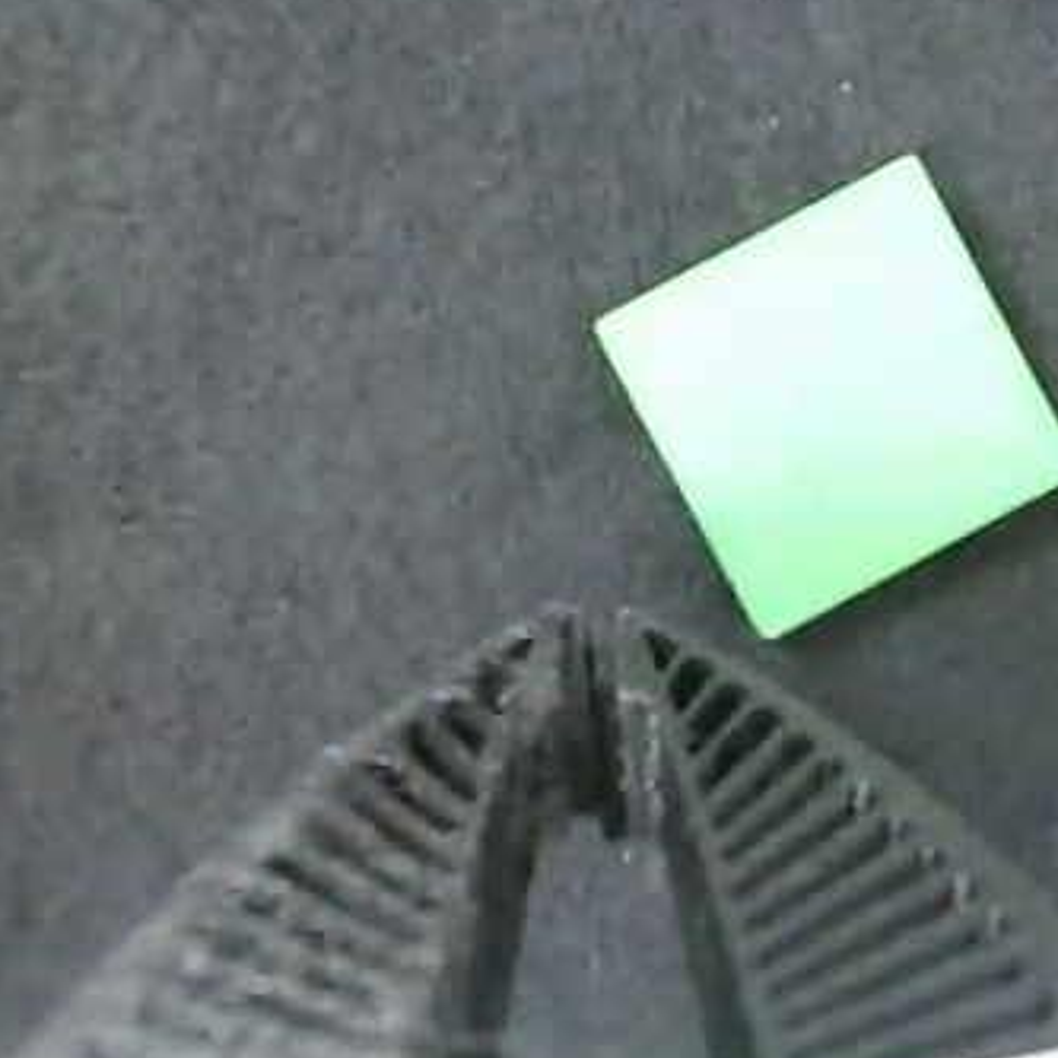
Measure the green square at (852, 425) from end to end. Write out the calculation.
Physical span: about 3.5 cm
Edges: (751, 236), (924, 558)
Span in pixels = sqrt((924 - 751)^2 + (558 - 236)^2) = 366 px
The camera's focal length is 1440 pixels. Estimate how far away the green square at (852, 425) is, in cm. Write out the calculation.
Distance from the camera = focal length * physical span / span in pixels = 1440 * 3.5 / 366 = 13.8 cm
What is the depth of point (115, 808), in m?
0.143
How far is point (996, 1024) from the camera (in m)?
0.083
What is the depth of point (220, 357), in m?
0.145
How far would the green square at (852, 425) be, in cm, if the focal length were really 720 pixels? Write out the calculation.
Distance from the camera = focal length * physical span / span in pixels = 720 * 3.5 / 366 = 6.9 cm
